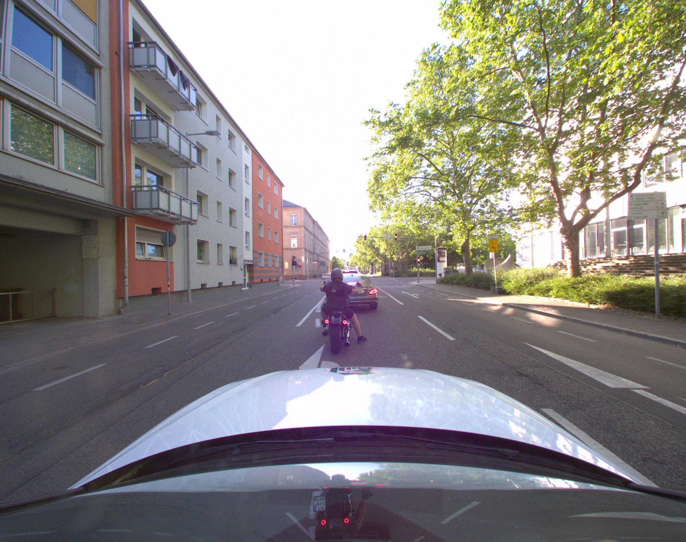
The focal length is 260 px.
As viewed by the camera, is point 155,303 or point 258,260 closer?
point 155,303

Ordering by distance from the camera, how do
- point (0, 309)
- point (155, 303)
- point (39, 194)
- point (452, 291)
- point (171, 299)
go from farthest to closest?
point (452, 291)
point (171, 299)
point (155, 303)
point (0, 309)
point (39, 194)

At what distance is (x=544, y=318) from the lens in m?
8.18

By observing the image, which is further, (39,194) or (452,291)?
(452,291)

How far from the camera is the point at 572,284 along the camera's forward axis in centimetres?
1049

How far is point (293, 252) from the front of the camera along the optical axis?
48.7 meters

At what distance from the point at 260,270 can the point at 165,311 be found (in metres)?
13.5

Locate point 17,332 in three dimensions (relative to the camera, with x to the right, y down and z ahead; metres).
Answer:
(-8.74, 1.63, 6.79)

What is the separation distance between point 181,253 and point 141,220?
2728 millimetres

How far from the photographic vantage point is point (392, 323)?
729 cm

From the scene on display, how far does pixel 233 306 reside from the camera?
40.9 ft

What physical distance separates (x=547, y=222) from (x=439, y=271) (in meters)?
20.7

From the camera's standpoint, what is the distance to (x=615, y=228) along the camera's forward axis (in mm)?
21349

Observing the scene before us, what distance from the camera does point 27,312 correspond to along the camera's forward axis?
9074 mm

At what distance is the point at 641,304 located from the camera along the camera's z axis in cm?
780

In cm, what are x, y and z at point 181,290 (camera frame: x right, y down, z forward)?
(-831, 103, 1282)

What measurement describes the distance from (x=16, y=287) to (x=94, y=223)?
3705 mm

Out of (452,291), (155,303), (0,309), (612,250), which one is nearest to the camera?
(0,309)

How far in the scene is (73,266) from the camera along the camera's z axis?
9088 mm

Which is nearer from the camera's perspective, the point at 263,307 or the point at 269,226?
the point at 263,307

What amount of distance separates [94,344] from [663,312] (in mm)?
15109

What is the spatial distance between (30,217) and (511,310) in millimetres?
15829

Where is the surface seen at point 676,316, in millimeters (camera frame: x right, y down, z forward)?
(8939, 1256, 6979)
